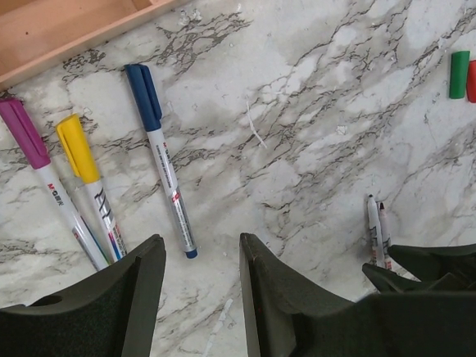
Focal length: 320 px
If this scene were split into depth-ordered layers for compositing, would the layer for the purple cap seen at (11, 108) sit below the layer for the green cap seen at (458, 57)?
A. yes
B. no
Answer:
B
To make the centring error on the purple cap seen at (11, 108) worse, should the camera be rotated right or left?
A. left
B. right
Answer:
B
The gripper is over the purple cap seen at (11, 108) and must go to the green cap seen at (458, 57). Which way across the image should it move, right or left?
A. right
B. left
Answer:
A
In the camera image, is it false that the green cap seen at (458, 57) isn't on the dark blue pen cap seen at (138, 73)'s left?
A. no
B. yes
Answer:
A
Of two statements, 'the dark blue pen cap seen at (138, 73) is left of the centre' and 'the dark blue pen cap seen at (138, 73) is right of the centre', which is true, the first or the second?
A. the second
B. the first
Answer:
B
